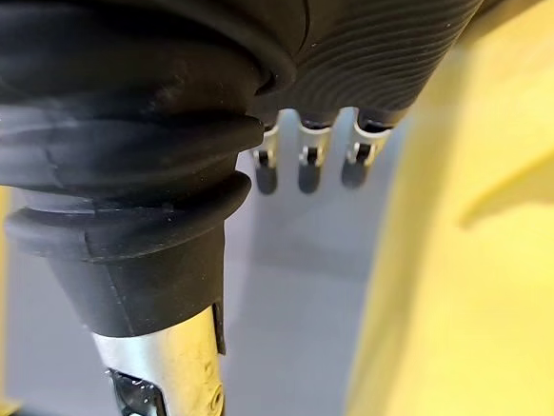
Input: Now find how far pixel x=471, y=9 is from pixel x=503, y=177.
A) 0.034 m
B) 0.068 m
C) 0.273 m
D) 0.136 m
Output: D
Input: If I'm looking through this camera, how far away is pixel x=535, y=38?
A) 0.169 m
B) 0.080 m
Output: A
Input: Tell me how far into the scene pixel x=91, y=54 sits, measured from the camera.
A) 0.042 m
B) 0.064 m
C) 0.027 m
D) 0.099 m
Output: A
